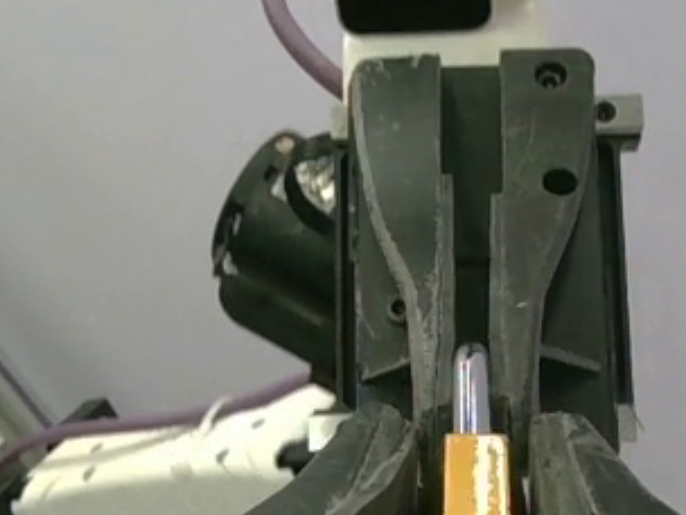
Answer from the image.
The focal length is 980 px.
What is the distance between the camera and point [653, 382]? around 70.6 centimeters
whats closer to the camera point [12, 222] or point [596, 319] point [596, 319]
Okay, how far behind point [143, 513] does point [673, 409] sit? around 27.5 centimeters
